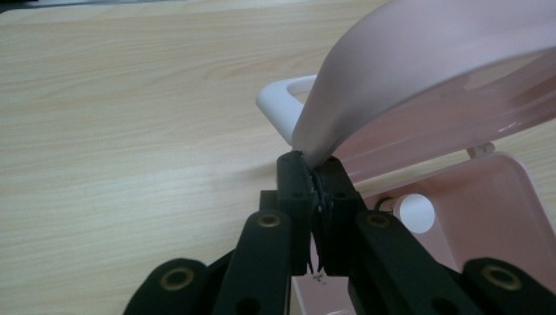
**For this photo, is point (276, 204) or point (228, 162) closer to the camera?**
point (276, 204)

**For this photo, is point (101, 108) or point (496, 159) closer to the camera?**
point (496, 159)

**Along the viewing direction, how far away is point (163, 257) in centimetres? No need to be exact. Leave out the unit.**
30

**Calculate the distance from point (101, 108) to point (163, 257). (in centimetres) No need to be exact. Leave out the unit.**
18

